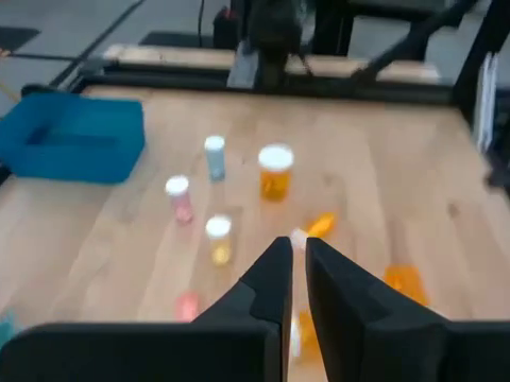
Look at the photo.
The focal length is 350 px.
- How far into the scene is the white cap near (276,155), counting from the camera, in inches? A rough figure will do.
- 17 inches
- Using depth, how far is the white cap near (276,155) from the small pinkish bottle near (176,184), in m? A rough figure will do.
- 0.13 meters
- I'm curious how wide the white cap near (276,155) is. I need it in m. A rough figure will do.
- 0.04 meters
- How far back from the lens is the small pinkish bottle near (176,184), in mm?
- 406 millimeters
